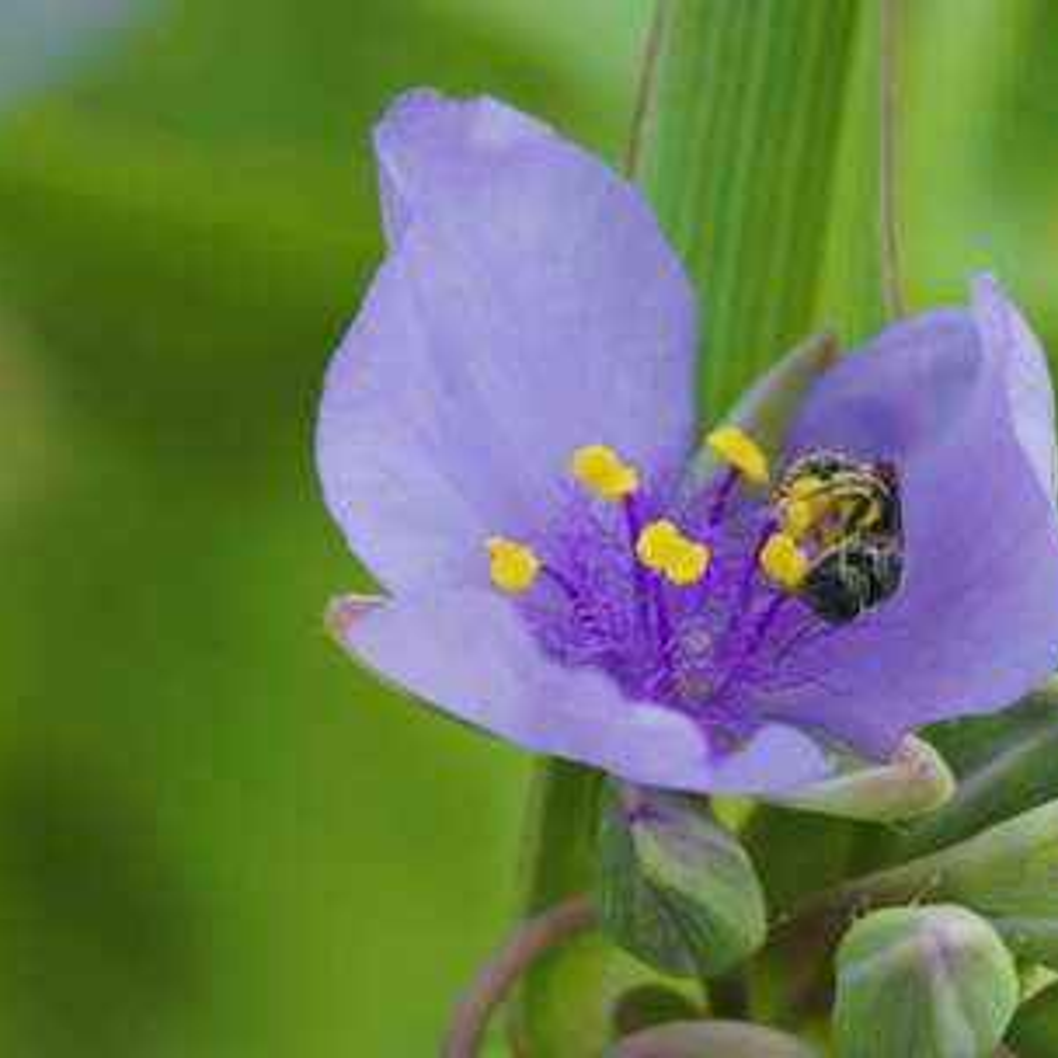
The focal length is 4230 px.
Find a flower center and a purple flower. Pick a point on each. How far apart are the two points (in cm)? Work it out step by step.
Flower center: at (708, 572), depth ≈ 17.1 cm
Purple flower: at (610, 523), depth ≈ 16.9 cm
Gap across the image ≈ 0.4 cm
Depth gap = 17.1 − 16.9 = 0.2 cm
Total distance = √(gap across the image² + depth gap²) = √(0.4² + 0.2²) = 0.4 cm
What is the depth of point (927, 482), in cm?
16.2
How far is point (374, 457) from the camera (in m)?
0.154
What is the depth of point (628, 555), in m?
0.170
